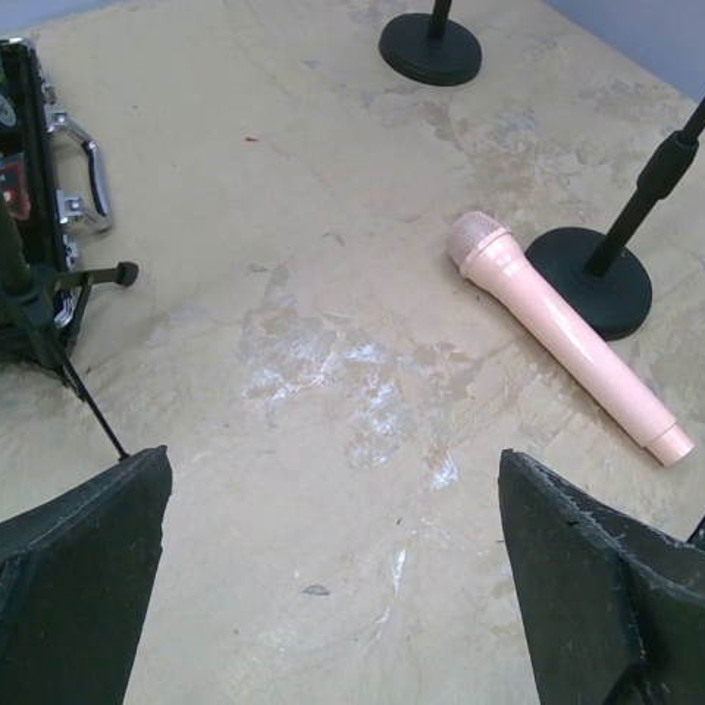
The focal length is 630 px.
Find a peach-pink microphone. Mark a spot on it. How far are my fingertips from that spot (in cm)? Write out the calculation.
Where the fingertips would meet: at (333, 461), depth ≈ 14.8 cm
Peach-pink microphone: at (485, 250), depth ≈ 47.0 cm
Forward = object depth − fingertip depth = 47.0 − 14.8 = 32.2 cm
Right of the fingertips ≈ 9.5 cm
Down from the fingertips ≈ -10.4 cm
Distance = √(forward² + right² + down²) = √(32.2² + 9.5² + (-10.4)²) = 35.1 cm
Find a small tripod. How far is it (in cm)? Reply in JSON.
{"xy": [18, 290], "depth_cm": 31.9}
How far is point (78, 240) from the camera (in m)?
0.465
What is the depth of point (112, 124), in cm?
53.7
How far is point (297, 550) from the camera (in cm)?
37.2
